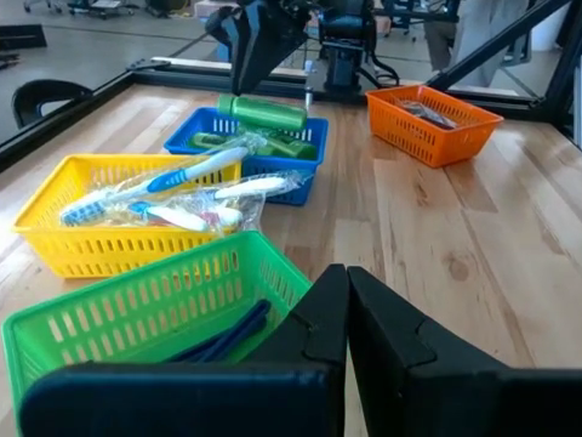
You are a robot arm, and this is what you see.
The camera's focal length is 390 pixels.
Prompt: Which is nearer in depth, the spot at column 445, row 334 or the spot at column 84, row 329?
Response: spot at column 445, row 334

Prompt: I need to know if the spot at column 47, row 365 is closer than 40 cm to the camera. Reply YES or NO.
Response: YES

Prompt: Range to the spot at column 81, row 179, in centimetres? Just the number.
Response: 35.2

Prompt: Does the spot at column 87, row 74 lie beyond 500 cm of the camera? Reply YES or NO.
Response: NO

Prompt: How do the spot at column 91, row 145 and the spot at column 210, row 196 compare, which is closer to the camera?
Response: spot at column 210, row 196

